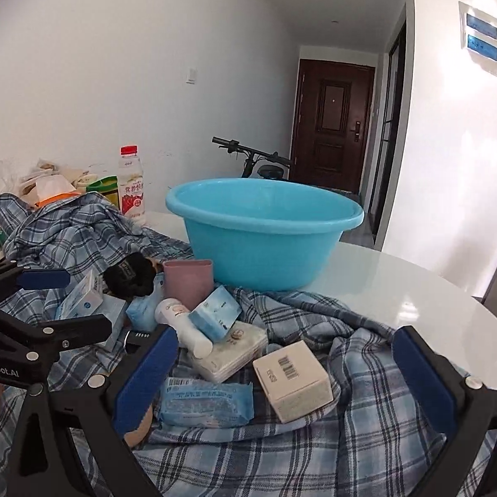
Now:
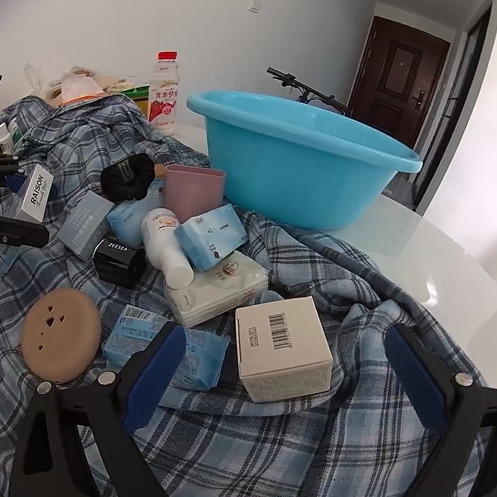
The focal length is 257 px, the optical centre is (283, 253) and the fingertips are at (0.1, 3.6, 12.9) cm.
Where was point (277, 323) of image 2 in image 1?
[285, 363]
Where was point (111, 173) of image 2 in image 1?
[117, 275]
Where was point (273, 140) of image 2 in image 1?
[245, 232]
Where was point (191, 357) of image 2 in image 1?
[230, 401]
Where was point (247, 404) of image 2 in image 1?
[278, 425]
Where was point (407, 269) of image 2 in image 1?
[377, 297]
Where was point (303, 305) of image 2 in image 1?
[299, 347]
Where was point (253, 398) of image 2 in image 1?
[281, 420]
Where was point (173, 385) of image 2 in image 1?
[221, 427]
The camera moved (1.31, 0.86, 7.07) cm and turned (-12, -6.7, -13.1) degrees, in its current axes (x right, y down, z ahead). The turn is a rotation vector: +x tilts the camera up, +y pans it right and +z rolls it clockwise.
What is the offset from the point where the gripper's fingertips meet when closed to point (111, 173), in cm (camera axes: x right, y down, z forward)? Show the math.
In image 1: (117, 275)
Lens distortion: too large to triangulate
Depth by eye ≈ 22.2 cm
Right of the camera ≈ -18.6 cm
Down from the camera ≈ -8.6 cm
From the fingertips = (right, down, depth) - fingertips = (-18.6, -8.6, 22.2) - (0.1, 3.6, 12.9) = (-18.7, -12.2, 9.3) cm
Would the fingertips close on that exact spot? no
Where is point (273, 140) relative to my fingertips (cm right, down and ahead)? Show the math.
In image 1: (245, 232)
Lens distortion: too large to triangulate
Depth by eye ≈ 20.2 cm
Right of the camera ≈ -0.8 cm
Down from the camera ≈ -9.5 cm
From the fingertips = (right, down, depth) - fingertips = (-0.8, -9.5, 20.2) - (0.1, 3.6, 12.9) = (-0.9, -13.1, 7.3) cm
Would the fingertips close on that exact spot? no
